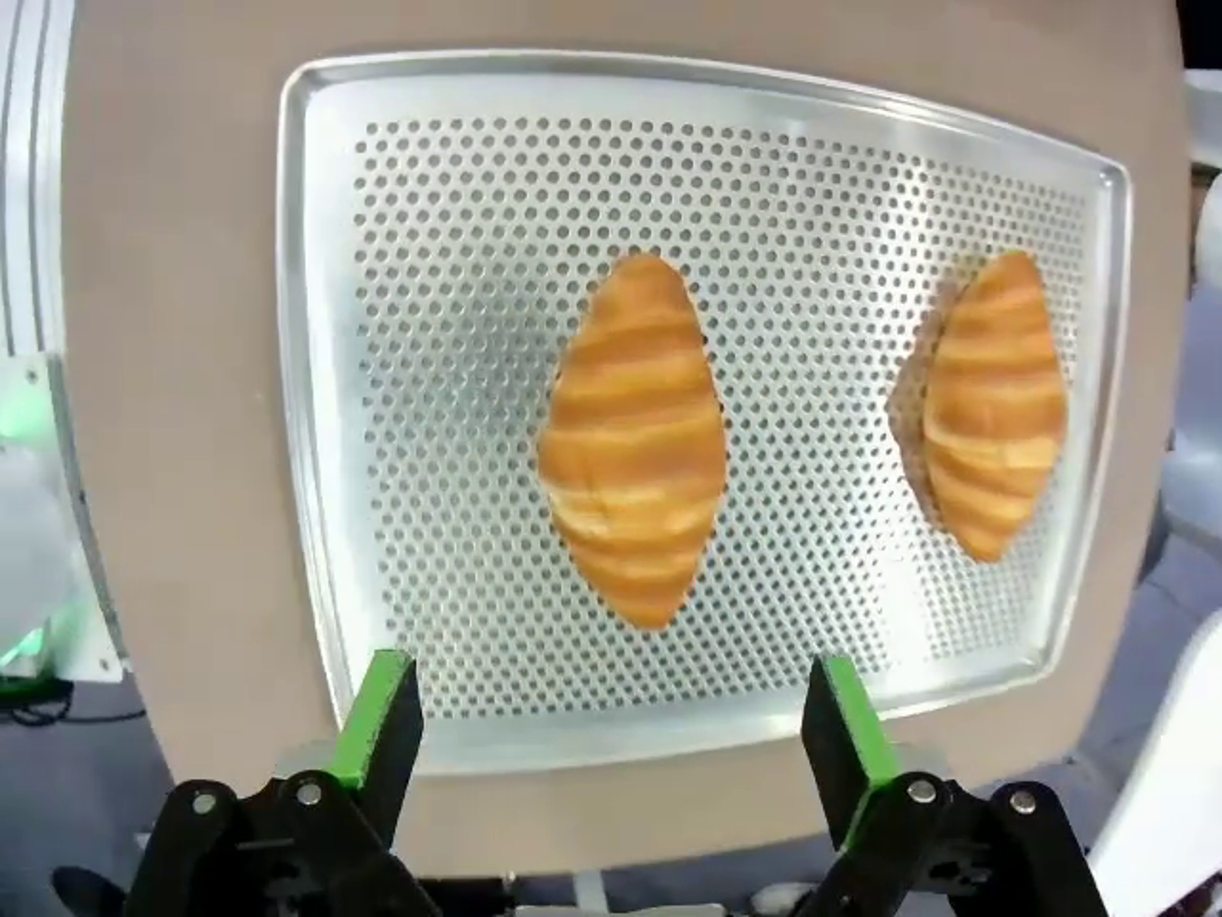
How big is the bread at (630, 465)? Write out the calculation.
Physical size ~ 12.1 cm
Endpoints: (596, 588), (682, 279)
Apparent size = sqrt((682 - 596)**2 + (588 - 279)**2) = 321 px
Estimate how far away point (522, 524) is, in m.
0.285
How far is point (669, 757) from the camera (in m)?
0.335
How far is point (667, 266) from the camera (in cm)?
24.4
